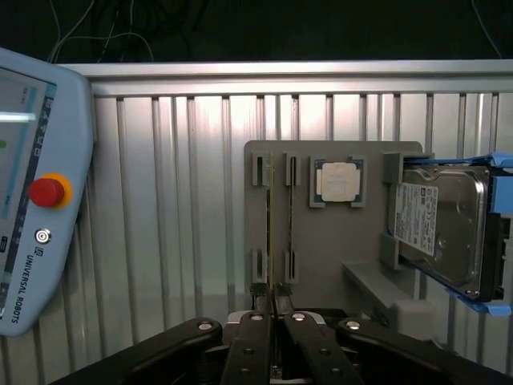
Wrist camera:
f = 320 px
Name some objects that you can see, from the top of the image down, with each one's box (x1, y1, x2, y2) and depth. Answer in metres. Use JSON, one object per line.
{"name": "blue tablet controller", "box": [0, 49, 93, 336], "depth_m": 0.321}
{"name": "silver hard drive", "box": [389, 164, 491, 298], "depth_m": 0.269}

